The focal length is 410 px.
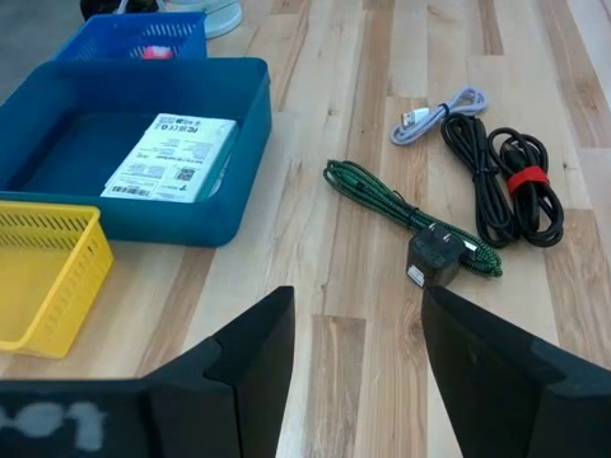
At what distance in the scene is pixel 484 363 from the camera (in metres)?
0.073

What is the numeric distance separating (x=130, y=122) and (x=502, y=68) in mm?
422

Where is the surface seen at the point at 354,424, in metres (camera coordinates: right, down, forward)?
(0.031, 0.124, 0.258)

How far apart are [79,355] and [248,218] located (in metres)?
0.168

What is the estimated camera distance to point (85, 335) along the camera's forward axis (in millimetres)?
321

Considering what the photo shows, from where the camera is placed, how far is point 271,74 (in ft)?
1.641

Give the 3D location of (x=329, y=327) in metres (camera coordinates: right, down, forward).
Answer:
(0.017, 0.072, 0.299)

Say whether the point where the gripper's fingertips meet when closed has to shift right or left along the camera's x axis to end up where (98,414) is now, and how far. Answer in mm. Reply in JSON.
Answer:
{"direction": "left", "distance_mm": 33}

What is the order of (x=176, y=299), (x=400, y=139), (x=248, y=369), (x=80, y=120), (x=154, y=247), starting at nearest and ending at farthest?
(x=248, y=369) < (x=176, y=299) < (x=154, y=247) < (x=400, y=139) < (x=80, y=120)

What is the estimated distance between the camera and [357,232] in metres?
0.346

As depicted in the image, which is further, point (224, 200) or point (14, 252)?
point (14, 252)

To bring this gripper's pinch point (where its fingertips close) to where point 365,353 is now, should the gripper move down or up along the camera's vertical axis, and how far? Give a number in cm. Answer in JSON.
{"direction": "down", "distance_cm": 6.6}

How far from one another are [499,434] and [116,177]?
14.49 inches

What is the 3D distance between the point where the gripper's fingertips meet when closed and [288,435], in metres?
0.189

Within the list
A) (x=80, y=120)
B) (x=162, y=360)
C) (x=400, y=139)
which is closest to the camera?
(x=162, y=360)

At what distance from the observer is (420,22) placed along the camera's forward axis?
53.0cm

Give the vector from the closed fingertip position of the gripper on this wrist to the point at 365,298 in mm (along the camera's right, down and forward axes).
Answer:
(30, 32, 200)

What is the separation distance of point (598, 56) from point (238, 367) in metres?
0.552

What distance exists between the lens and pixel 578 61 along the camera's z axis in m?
0.444

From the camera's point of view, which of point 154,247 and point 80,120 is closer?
point 154,247

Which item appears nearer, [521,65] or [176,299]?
[176,299]

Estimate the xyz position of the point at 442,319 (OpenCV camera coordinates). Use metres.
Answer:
(0.030, 0.020, 0.090)

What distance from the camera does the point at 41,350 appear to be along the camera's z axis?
28.1 centimetres

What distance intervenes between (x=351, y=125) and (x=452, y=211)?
14.5 centimetres

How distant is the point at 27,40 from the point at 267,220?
2.806 m

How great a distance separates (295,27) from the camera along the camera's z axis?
55.9cm

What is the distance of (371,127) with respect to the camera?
422 mm
